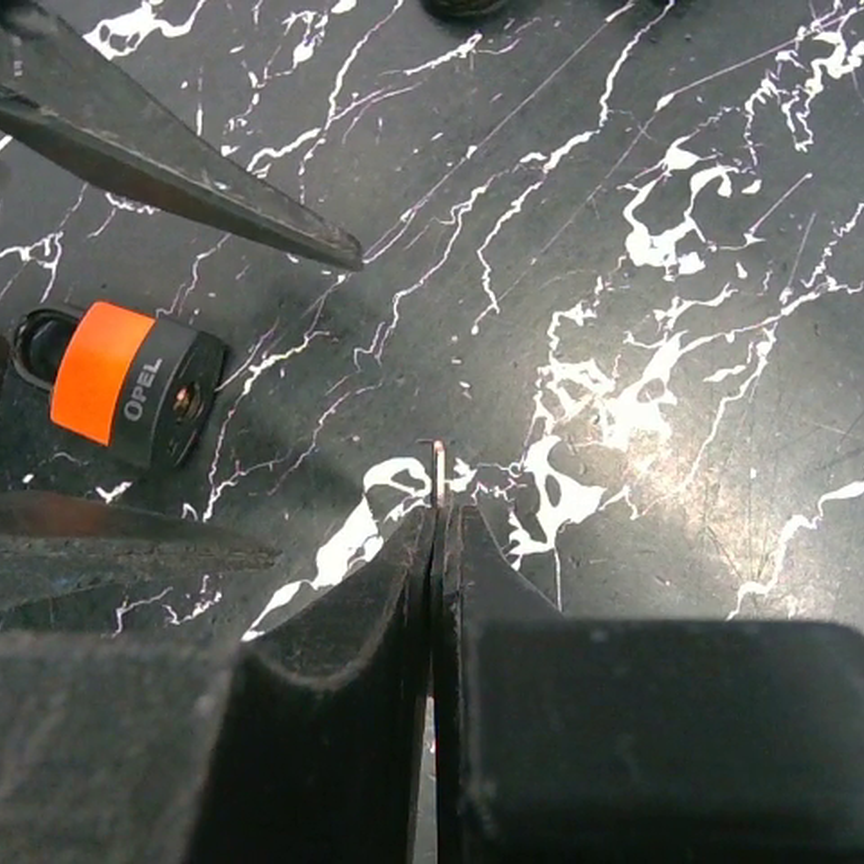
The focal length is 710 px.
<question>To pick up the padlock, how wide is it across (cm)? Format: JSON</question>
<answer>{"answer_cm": 4.2}</answer>
